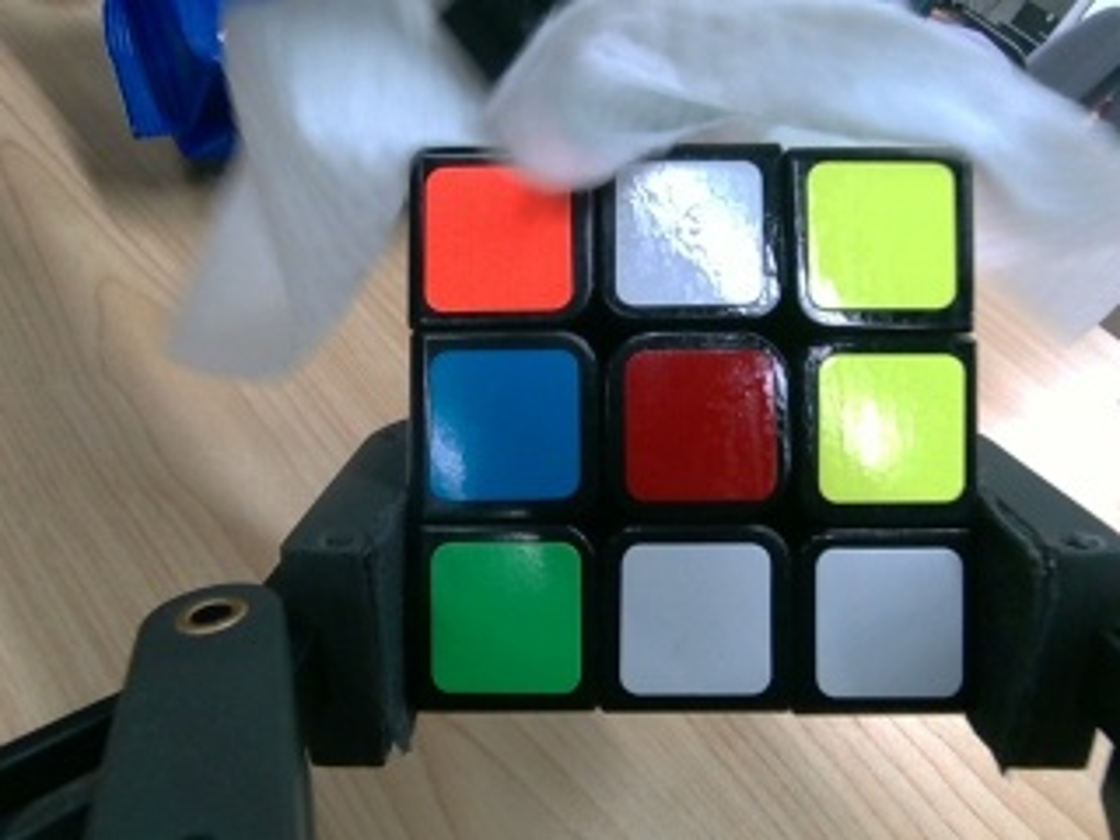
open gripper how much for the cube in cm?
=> around 1.6 cm
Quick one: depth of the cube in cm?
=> around 7.8 cm
